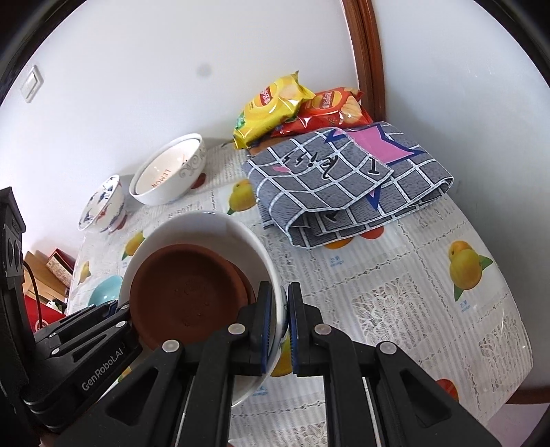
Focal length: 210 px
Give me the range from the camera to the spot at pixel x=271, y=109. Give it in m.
0.338 m, roughly.
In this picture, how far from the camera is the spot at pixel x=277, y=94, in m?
It's roughly 0.325 m from the lens.
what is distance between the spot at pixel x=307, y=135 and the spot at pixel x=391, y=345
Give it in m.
Estimated: 0.319 m.
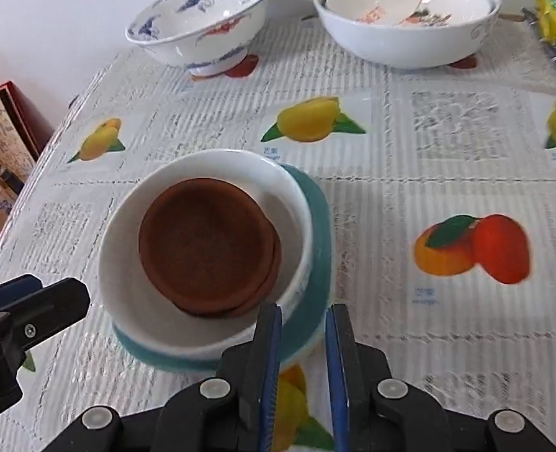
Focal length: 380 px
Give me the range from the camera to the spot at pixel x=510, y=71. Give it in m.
0.318 m, roughly.
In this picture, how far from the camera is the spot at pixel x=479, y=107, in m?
It's roughly 0.289 m from the lens.
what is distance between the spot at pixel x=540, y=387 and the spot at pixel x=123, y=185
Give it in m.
Estimated: 0.372 m.
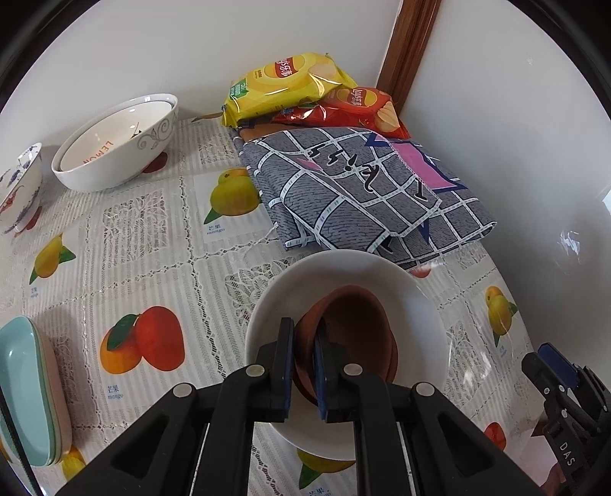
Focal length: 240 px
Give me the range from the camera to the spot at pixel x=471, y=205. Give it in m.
0.228 m, roughly.
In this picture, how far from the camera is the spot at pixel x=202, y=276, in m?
It's roughly 0.182 m from the lens.
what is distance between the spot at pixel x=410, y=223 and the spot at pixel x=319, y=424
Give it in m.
Estimated: 0.190 m.
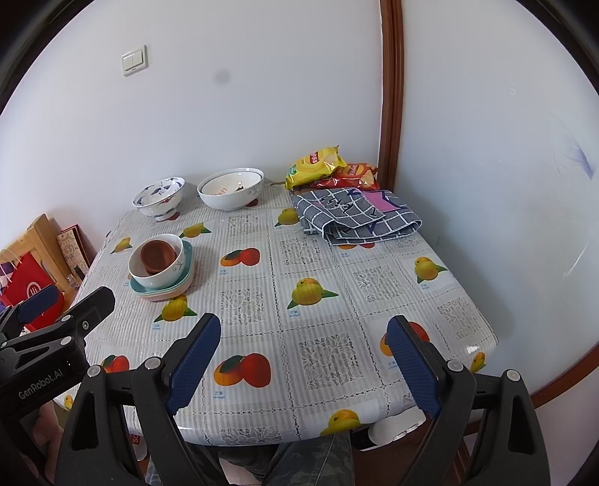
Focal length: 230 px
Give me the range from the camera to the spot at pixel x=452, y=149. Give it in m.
0.460 m, roughly.
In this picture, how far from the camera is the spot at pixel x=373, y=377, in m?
It's roughly 0.275 m from the lens.
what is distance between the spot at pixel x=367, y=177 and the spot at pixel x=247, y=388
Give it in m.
Estimated: 0.573 m.
